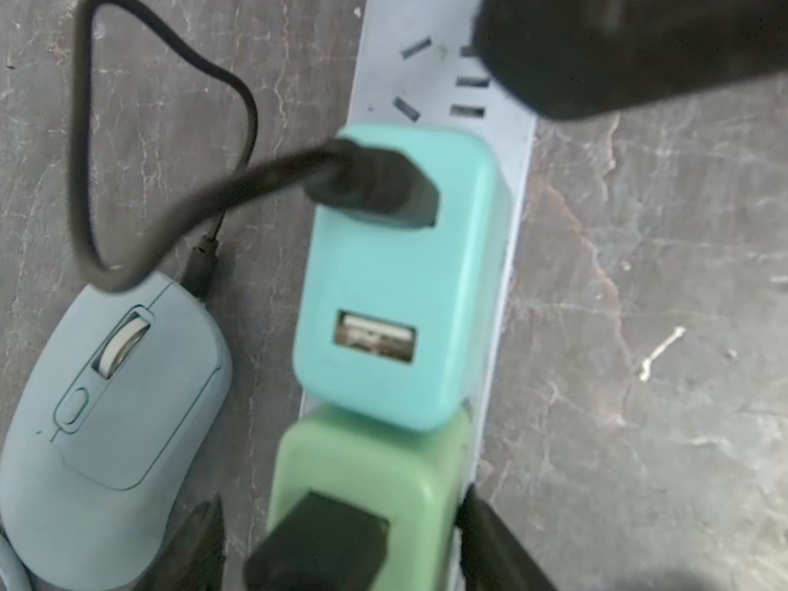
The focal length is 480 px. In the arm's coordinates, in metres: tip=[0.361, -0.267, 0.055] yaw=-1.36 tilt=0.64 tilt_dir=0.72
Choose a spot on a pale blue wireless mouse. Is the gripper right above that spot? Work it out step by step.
Pale blue wireless mouse: pixel (113, 440)
Spot straight below the gripper: (339, 520)
Offset right in the image ≈ -0.075 m
Offset up in the image ≈ 0.003 m
Image right, in the arm's axes = (cos(yaw), sin(yaw)) = (cos(-1.36), sin(-1.36)) = (0.209, -0.978)
Image up, in the arm's axes = (-sin(yaw), cos(yaw)) = (0.978, 0.209)
Move = offset right × image right + offset up × image up = -0.075 × (0.209, -0.978) + 0.003 × (0.978, 0.209) = (-0.013, 0.074) m
Target = tip + move = (0.361, -0.267) + (-0.013, 0.074) = (0.348, -0.193) m
Length of the move = √((-0.013)² + 0.074²) = 0.075 m
Lined up (within 0.02 m)? 0.075 ≥ 0.02, so no
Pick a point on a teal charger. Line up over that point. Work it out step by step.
Teal charger: pixel (399, 279)
Spot straight below the gripper: (339, 520)
Offset right in the image ≈ 0.019 m
Offset up in the image ≈ 0.044 m
Image right, in the arm's axes = (cos(yaw), sin(yaw)) = (cos(-1.36), sin(-1.36)) = (0.209, -0.978)
Image up, in the arm's axes = (-sin(yaw), cos(yaw)) = (0.978, 0.209)
Move = offset right × image right + offset up × image up = 0.019 × (0.209, -0.978) + 0.044 × (0.978, 0.209) = (0.047, -0.009) m
Target = tip + move = (0.361, -0.267) + (0.047, -0.009) = (0.408, -0.276) m
Length of the move = √(0.047² + (-0.009)²) = 0.048 m
Already lined up (within 0.02 m)? 0.048 ≥ 0.02, so no
